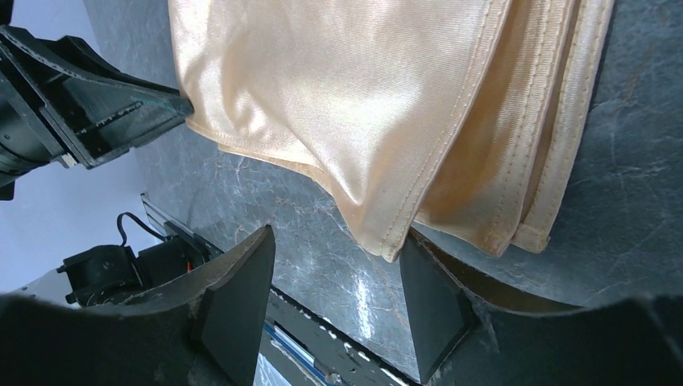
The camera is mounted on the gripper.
the cloth seen at column 411, row 100 forward offset from the jaw tips along the gripper's pointing direction: 32 millimeters
sideways alignment to the cloth seen at column 411, row 100: right: 29 millimeters
